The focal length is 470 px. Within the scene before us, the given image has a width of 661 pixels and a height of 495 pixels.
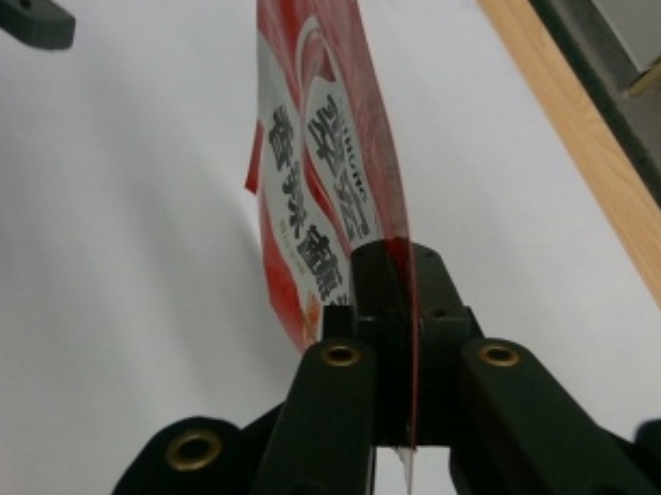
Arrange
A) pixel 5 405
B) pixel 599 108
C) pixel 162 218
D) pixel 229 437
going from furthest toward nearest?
pixel 599 108
pixel 162 218
pixel 5 405
pixel 229 437

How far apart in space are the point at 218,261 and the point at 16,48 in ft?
0.705

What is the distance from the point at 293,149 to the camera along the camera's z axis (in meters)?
0.177

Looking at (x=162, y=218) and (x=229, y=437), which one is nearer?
(x=229, y=437)

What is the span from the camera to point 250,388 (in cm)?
29.4

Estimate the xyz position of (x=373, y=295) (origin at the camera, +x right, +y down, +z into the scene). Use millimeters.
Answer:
(8, 9, 87)

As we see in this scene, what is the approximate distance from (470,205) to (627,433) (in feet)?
0.675

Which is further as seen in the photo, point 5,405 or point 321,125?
point 5,405

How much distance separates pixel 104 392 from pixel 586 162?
17.61 inches

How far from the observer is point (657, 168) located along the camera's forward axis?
4.209ft

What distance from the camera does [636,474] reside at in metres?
0.049

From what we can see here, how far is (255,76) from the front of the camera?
377 millimetres

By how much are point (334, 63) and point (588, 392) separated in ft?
1.090

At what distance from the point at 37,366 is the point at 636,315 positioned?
430 mm

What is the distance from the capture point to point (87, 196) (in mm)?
316

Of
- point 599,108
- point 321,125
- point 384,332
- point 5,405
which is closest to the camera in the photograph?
point 384,332

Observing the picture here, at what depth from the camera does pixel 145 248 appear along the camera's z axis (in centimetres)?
31.2

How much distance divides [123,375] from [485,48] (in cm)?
41.3

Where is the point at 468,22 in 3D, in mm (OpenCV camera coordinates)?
(135, -219, 449)

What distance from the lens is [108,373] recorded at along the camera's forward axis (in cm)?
28.2

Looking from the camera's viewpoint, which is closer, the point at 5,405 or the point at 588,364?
the point at 5,405

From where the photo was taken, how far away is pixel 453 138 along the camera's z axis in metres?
0.396

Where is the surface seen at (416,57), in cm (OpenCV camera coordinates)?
(7.8, -17.2, 41.9)
